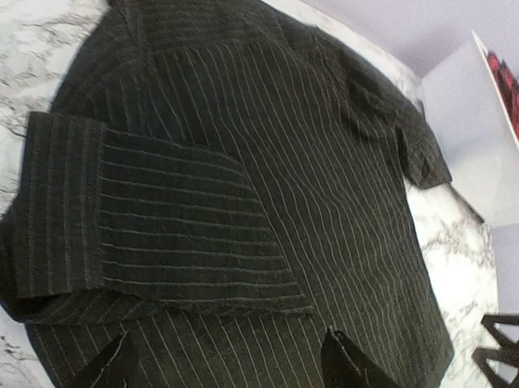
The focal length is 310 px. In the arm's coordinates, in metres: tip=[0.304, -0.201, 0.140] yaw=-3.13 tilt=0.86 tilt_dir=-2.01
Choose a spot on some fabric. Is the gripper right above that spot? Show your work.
Fabric: at (207, 212)
Going straight down, the gripper lands at: (149, 317)
Error right in the picture ~ 0.038 m
Error up in the picture ~ 0.076 m
Picture right, in the arm's axes = (cos(yaw), sin(yaw)) = (cos(-3.13), sin(-3.13)) = (-1.000, -0.012)
Picture up, in the arm's axes = (-sin(yaw), cos(yaw)) = (0.012, -1.000)
Move = error right * picture right + error up * picture up = 0.038 * (-1.000, -0.012) + 0.076 * (0.012, -1.000) = (-0.037, -0.076) m
New position = tip + move = (0.304, -0.201) + (-0.037, -0.076) = (0.267, -0.277) m
Distance to move = sqrt((-0.037)**2 + (-0.076)**2) = 0.085 m
Lined up (within 0.02 m)? 0.085 >= 0.02, so no
